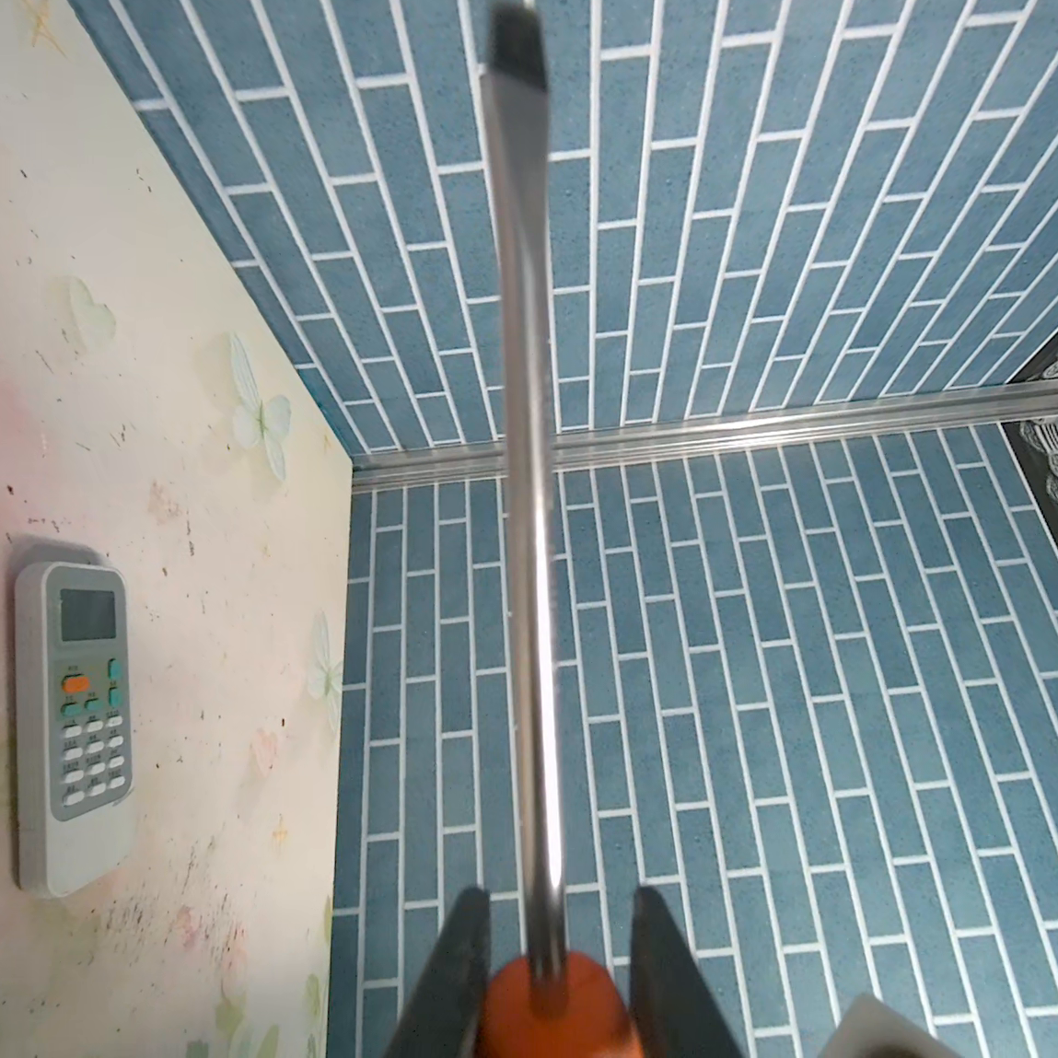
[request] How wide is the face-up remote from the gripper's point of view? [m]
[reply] 0.051 m
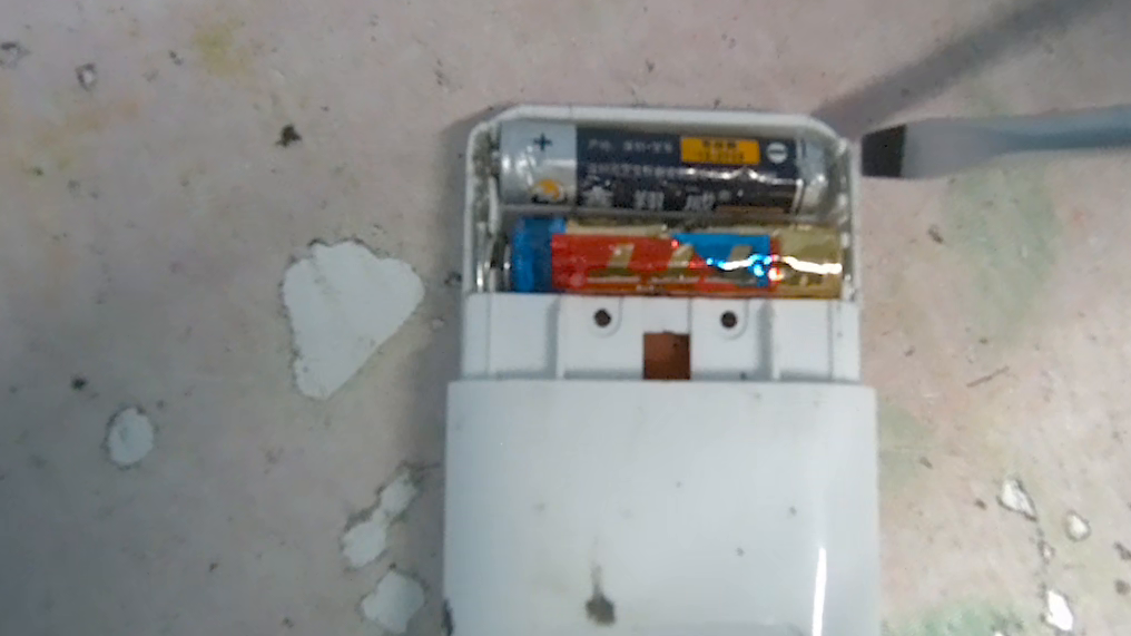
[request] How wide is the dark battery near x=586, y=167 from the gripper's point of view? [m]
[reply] 0.010 m
